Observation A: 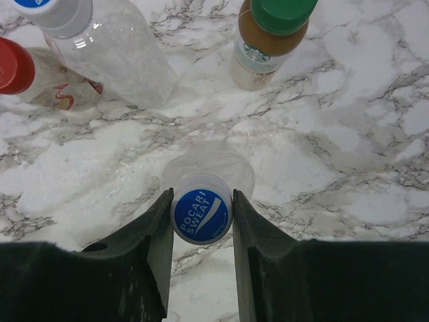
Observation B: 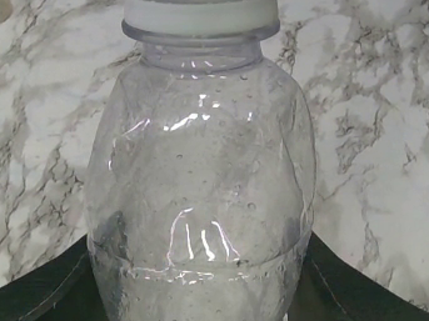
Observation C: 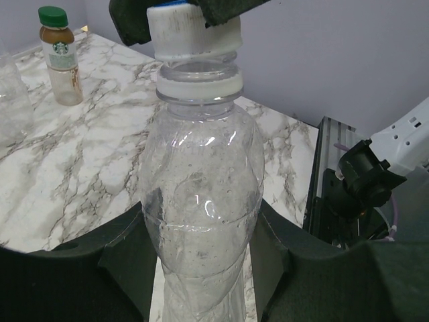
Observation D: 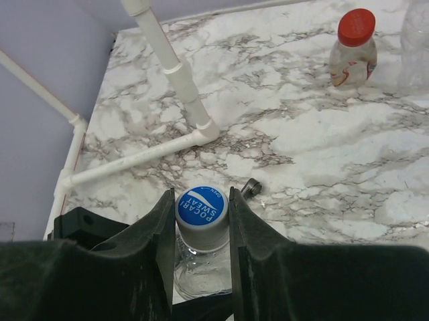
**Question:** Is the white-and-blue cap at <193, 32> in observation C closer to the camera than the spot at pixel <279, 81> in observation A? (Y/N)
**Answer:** Y

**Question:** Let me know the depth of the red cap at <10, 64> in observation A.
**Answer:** 184 millimetres

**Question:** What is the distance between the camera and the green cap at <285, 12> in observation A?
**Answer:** 157 millimetres

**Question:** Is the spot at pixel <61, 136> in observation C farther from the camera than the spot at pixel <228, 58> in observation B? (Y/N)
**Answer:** Y

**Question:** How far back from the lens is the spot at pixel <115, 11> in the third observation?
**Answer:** 79 millimetres

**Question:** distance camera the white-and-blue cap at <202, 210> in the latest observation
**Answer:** 128 millimetres

